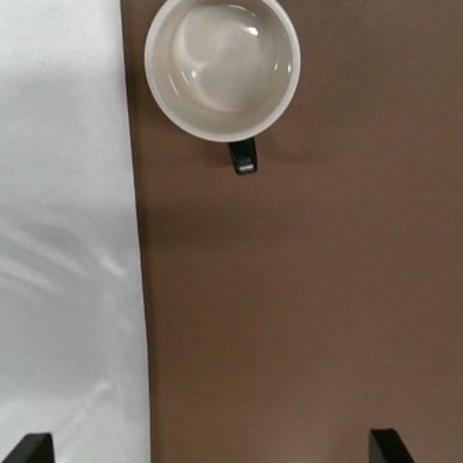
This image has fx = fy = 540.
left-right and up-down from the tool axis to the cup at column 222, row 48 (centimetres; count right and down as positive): (-0.6, -17.8)
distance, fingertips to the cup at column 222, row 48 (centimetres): 31.1
